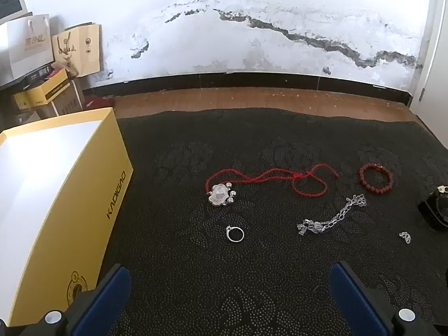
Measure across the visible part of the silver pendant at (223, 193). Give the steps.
Real size: about 3.4 cm
Opposite edges: (208, 196), (235, 192)
Apparent size = sqrt((235 - 208)^2 + (196 - 192)^2) = 27 px
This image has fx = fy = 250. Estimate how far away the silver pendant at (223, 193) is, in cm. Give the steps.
Depth = focal length * real size / apparent size = 250 * 3.4 / 27 = 31.5 cm
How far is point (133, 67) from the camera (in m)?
1.374
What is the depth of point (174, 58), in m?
1.349
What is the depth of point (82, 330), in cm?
6.3
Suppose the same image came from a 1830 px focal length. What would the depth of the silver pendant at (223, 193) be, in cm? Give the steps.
Depth = focal length * real size / apparent size = 1830 * 3.4 / 27 = 230.4 cm
